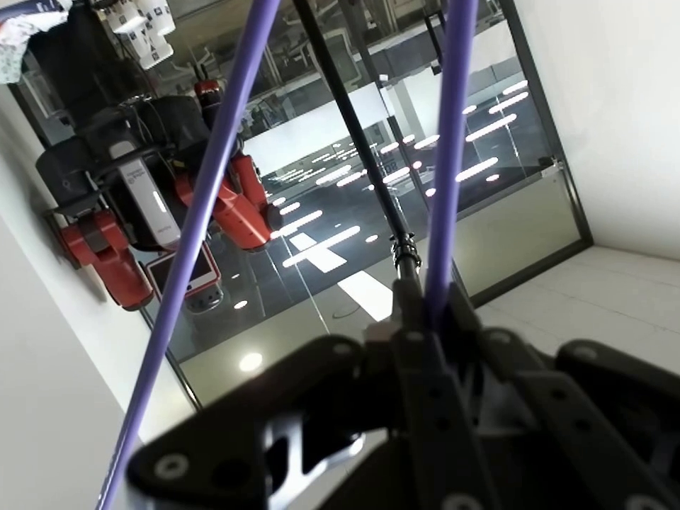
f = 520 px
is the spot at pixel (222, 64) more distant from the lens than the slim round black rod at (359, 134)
yes
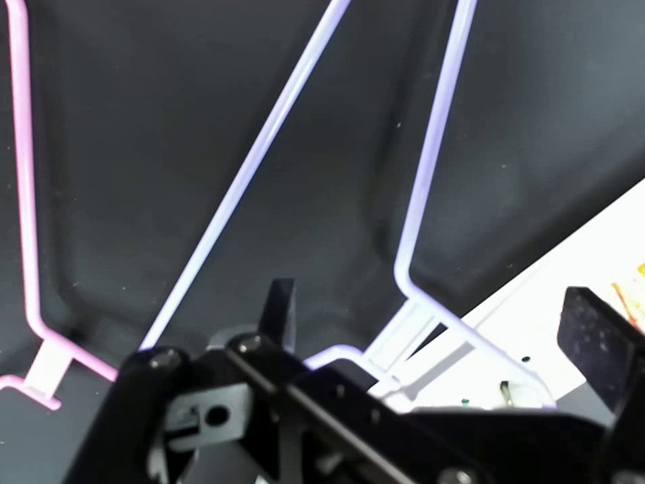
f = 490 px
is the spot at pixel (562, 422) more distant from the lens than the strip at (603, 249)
no
